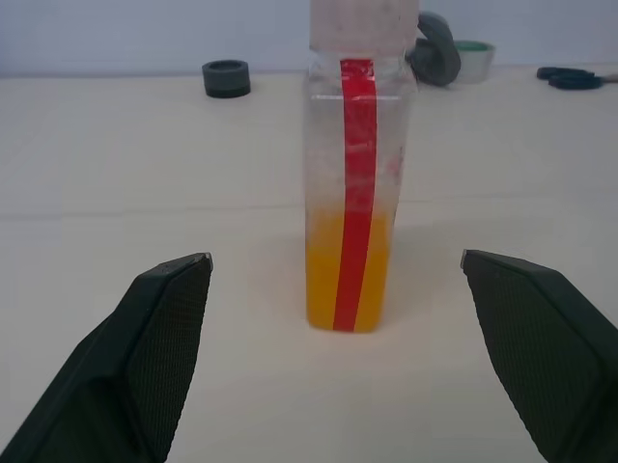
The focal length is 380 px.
distance from camera to the spot at (379,191)? Roughly is fine. -> Around 150 millimeters.
What distance separates the spot at (240,74) from the camera? Roughly is fine. -> 475 millimeters or so.
From this vantage point, how far off is the spot at (162,326)? Roughly is fine. -> That's 70 millimeters.
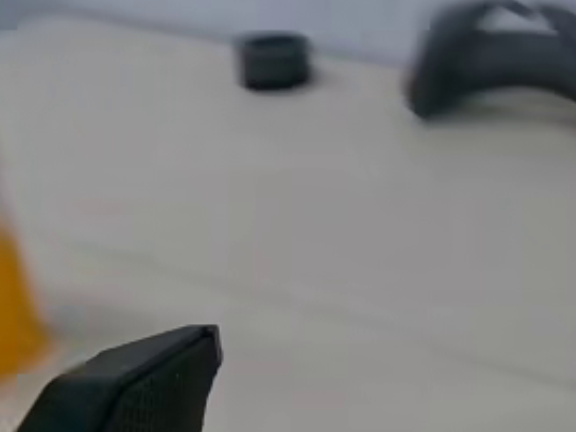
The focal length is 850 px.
distance from camera to the spot at (536,398)? Roughly is fine. -> Around 345 millimeters.
What distance separates the spot at (536,379) from the camera? Roughly is fine. -> 357 millimeters or so.
From this vantage point, how far off is the spot at (536,7)? Roughly is fine. -> That's 571 millimeters.
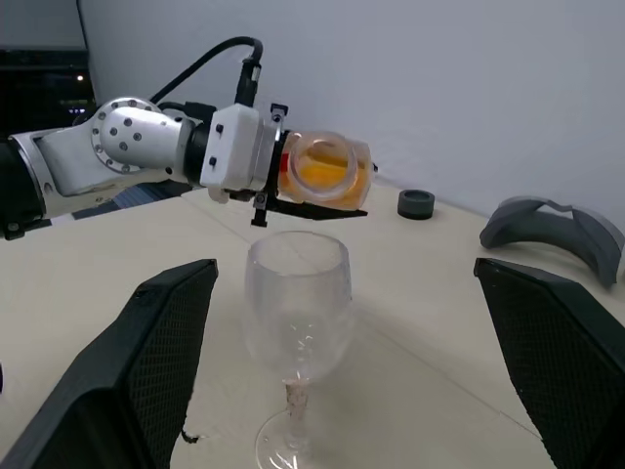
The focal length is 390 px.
distance from camera to the spot at (223,454)? Roughly is fine. -> Around 280 millimeters.
What distance separates the spot at (35,384) from the camera? Roughly is fine. -> 332 millimeters or so.
From this vantage point, how far off is the spot at (524,291)? Roughly is fine. -> That's 80 millimeters.
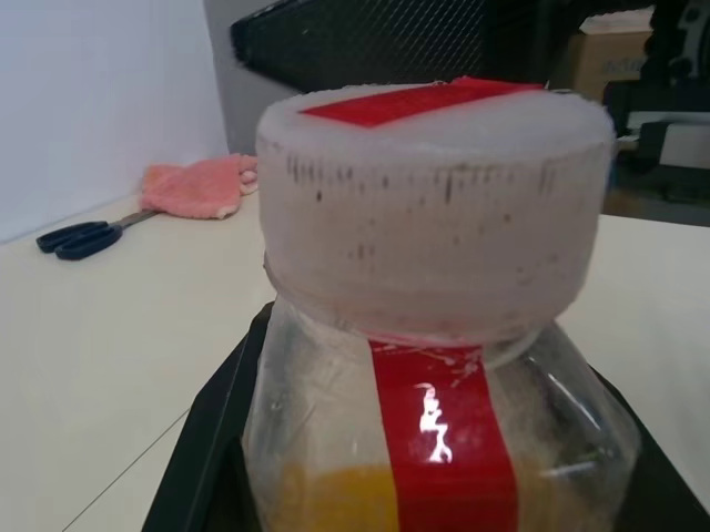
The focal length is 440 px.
distance from camera to the spot at (119,503)? Roughly is fine. -> Around 218 millimeters.
What distance separates the spot at (269,339) from the camera? Roughly is fine. -> 69 millimeters or so.
From this vantage point, how far off is the spot at (56,247)? Roughly is fine. -> That's 474 millimeters.
